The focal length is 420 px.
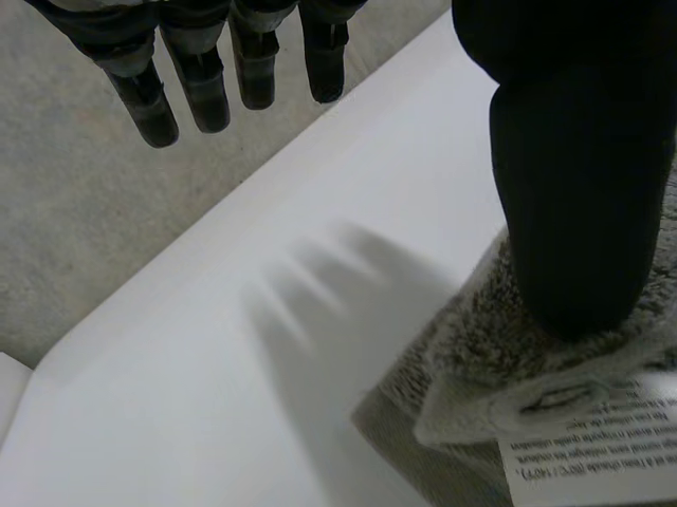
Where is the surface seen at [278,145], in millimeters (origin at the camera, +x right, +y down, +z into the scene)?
(-86, -159, 588)

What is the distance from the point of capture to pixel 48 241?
0.52 m

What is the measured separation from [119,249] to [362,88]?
1.311 ft

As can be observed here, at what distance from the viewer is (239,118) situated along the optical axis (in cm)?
56.3

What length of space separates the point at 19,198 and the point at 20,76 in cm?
14.1

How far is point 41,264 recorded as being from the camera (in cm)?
51.9

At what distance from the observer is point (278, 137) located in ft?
1.92

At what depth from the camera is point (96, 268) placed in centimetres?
54.1

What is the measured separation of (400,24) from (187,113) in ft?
1.10

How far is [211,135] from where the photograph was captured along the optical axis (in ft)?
1.82

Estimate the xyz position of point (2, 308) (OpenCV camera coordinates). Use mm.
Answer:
(-420, 65, 513)

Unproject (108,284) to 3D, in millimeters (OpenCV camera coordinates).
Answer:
(-307, 37, 548)

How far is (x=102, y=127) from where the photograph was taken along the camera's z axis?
51.3cm

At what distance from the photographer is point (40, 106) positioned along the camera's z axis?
1.604ft

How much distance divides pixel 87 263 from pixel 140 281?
0.245ft

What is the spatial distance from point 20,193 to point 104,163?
0.331ft

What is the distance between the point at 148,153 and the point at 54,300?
0.23m

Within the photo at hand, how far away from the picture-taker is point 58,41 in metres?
0.48
